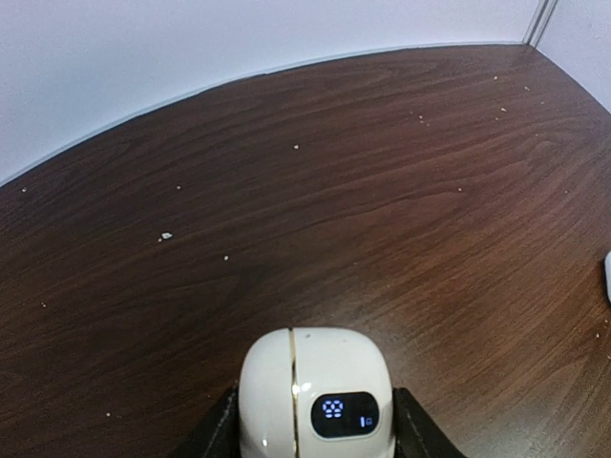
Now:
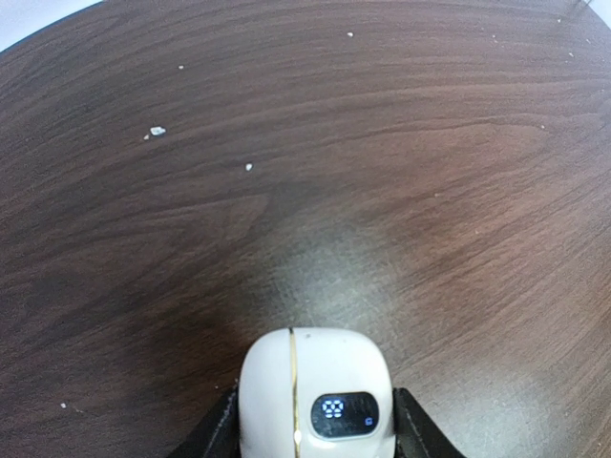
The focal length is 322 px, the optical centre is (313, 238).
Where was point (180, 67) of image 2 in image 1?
[178, 187]
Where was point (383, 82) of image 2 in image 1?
[319, 184]
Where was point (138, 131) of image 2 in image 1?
[153, 236]
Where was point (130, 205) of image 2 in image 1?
[152, 285]
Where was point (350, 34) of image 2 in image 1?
[296, 147]
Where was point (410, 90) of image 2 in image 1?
[340, 186]
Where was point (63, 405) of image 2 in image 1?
[106, 416]
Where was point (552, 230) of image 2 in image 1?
[464, 274]
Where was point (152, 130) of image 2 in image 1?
[163, 235]
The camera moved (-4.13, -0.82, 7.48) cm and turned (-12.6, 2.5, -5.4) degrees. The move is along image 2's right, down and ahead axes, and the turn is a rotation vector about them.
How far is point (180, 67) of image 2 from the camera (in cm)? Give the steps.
In image 1: (178, 187)
Lens distortion: too large to triangulate
Estimated depth ≈ 16.1 cm
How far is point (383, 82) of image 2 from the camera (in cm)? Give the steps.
In image 1: (319, 184)
Lens distortion: too large to triangulate
Estimated depth ≈ 17.4 cm
